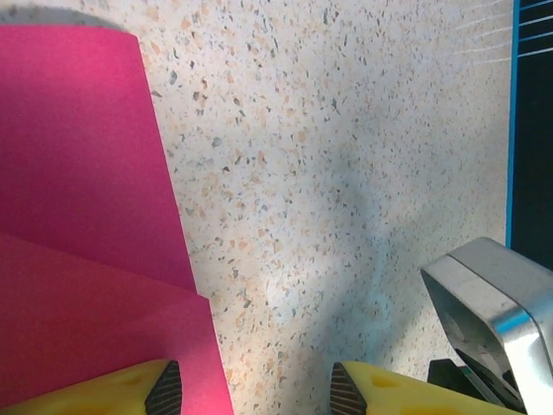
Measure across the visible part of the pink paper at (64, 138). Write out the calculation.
Real span ~ 4.3 cm
Endpoints: (64, 27), (64, 251)
Apparent span = 251 - 27 = 224 px
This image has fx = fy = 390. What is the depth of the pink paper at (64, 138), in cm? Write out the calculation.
Depth = focal length * real span / apparent span = 390 * 4.3 / 224 = 7.5 cm
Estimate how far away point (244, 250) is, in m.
0.12
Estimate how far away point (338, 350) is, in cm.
16.9
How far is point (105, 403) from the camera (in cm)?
6.8
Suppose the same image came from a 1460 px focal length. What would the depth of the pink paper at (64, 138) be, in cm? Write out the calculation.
Depth = focal length * real span / apparent span = 1460 * 4.3 / 224 = 28.0 cm
